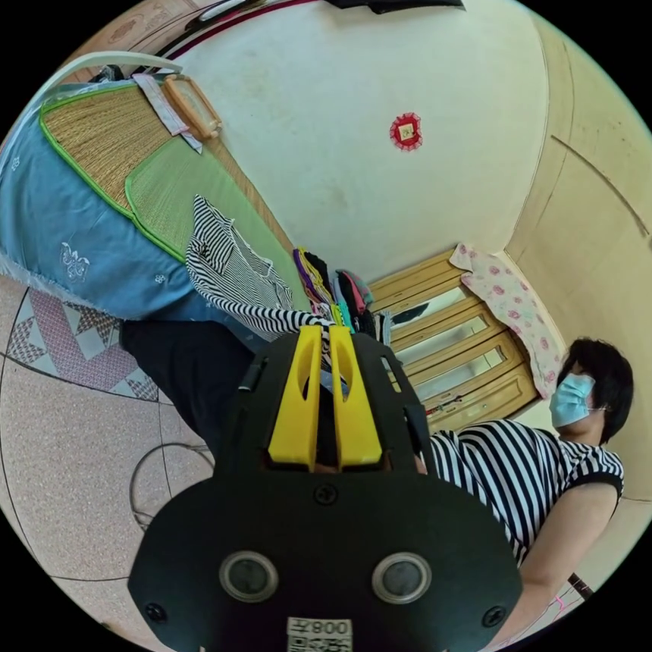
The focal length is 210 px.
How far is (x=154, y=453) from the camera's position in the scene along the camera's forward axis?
0.72 m

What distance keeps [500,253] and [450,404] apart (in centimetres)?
315.2

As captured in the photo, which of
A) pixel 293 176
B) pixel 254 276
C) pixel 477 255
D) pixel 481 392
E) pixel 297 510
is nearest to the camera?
pixel 297 510

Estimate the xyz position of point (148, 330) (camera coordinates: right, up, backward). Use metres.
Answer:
(-0.598, -0.010, -0.571)

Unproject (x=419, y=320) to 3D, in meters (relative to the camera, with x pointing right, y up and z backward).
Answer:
(1.241, 0.084, -2.682)

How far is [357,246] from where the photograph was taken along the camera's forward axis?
8.115 ft

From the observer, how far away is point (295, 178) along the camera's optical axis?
1.58 meters

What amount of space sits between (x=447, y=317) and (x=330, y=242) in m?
1.77

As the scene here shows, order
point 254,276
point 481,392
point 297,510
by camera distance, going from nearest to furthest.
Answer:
1. point 297,510
2. point 254,276
3. point 481,392

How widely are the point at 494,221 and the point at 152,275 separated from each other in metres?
3.98

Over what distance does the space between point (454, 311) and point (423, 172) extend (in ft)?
5.73

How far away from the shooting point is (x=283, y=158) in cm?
139.6

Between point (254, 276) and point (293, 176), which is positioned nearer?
point (254, 276)

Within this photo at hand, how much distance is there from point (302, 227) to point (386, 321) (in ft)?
4.50

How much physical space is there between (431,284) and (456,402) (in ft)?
5.23

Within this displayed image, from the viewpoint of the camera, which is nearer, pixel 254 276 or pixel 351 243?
pixel 254 276

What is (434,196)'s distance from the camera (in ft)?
6.60

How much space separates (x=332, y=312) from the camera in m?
1.83

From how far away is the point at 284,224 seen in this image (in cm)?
196.7

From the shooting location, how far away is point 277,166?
1.44m

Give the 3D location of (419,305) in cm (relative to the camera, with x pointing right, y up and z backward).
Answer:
(125.5, 28.8, -270.9)

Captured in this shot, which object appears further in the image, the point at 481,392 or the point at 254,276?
the point at 481,392

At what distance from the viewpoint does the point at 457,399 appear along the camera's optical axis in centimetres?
217.2
